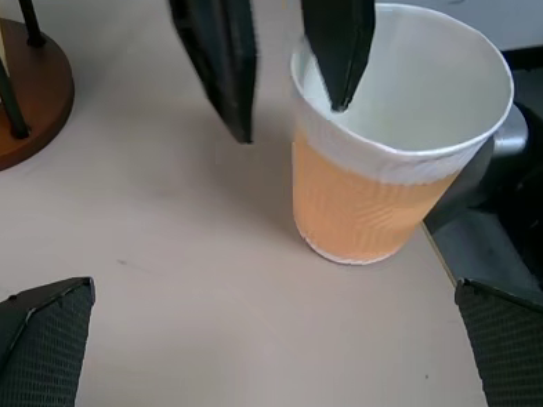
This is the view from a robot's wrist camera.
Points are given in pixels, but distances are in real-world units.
Please determine how far apart the spot at [80, 159] and the spot at [160, 200] are.
4.5 cm.
In this picture, how far from the camera is the spot at [391, 224]?
20.8 cm.
distance from camera to the spot at [306, 301]?
23.0 cm.
